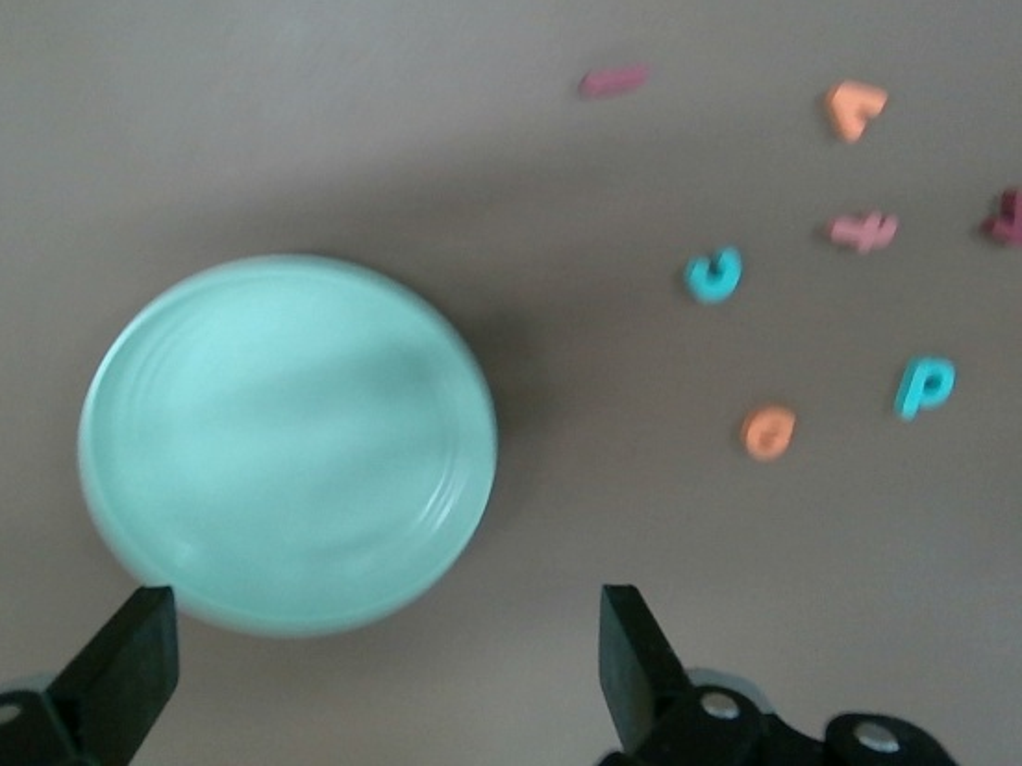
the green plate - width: 196mm
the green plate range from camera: 363mm
